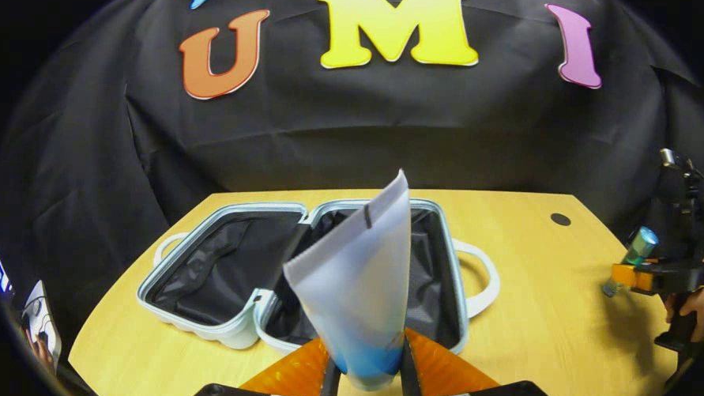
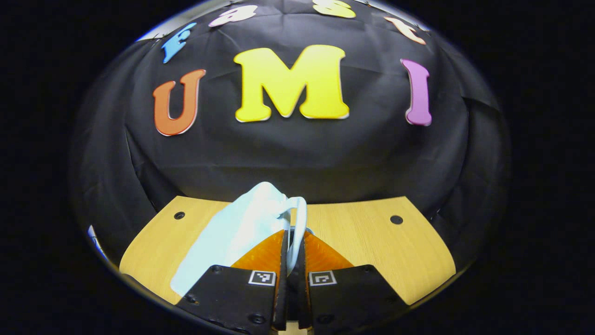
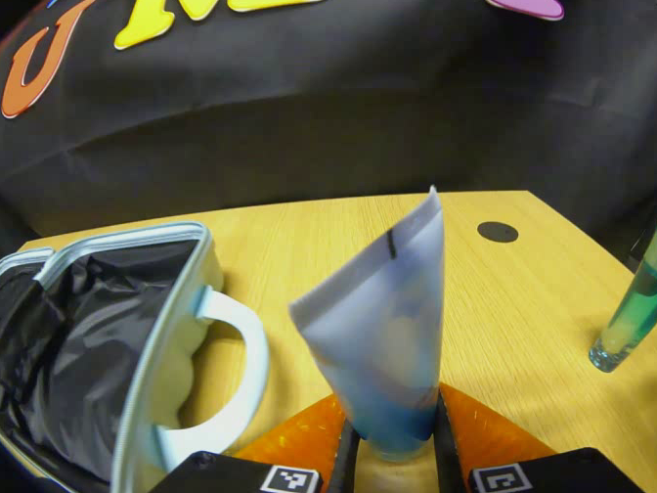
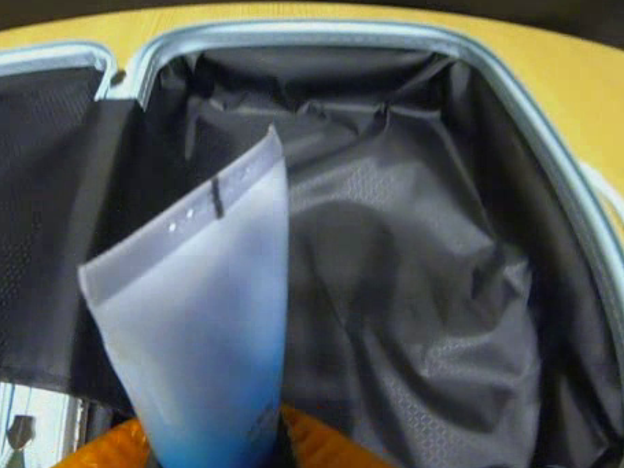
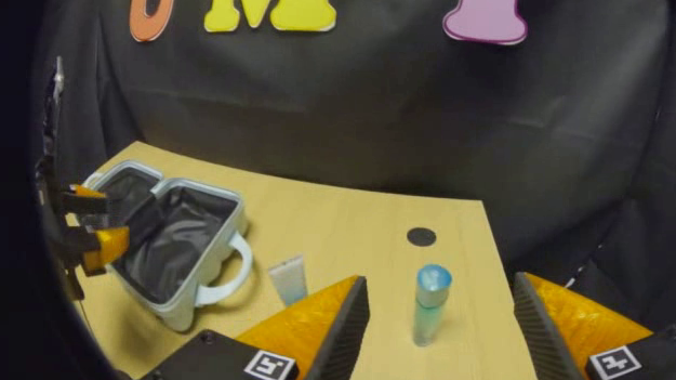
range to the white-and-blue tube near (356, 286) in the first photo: 7 cm
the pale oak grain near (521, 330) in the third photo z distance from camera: 21 cm
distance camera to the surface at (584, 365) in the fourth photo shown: 16 cm
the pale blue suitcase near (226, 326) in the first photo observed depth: 22 cm
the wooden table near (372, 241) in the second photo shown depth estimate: 39 cm
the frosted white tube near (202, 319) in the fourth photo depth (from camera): 7 cm
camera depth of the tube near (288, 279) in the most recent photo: 39 cm
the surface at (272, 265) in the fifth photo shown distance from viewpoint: 58 cm
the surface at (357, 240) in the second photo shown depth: 41 cm
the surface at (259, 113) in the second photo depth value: 40 cm
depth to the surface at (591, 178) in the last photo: 62 cm
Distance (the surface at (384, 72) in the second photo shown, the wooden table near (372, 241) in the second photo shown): 63 cm
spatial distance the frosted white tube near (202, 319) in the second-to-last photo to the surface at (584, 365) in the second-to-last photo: 18 cm
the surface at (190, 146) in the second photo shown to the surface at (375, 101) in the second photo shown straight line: 67 cm
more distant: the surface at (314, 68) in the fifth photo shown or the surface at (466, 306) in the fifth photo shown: The surface at (314, 68) in the fifth photo shown
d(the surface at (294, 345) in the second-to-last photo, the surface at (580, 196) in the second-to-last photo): 16 cm
